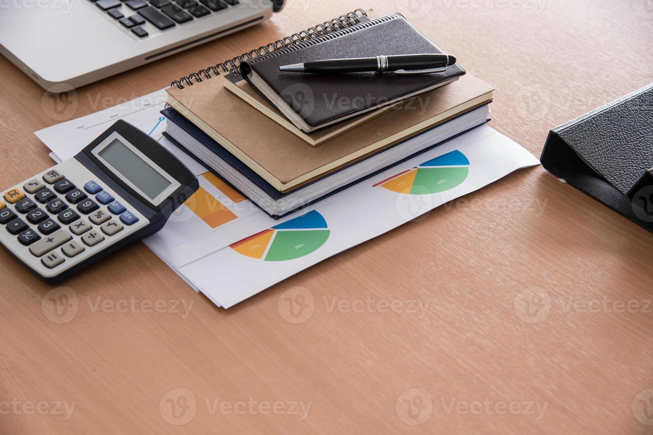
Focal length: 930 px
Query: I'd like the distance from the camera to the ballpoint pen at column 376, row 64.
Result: 69.8 cm
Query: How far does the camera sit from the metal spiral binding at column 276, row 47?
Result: 77.8 cm
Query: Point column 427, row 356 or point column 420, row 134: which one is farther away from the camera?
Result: point column 420, row 134
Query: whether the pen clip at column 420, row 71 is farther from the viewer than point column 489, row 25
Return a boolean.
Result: false
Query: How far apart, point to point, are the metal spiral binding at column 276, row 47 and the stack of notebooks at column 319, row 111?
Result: 13.3 cm
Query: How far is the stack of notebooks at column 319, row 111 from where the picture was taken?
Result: 66.8 cm
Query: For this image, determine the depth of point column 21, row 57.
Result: 77.0 cm
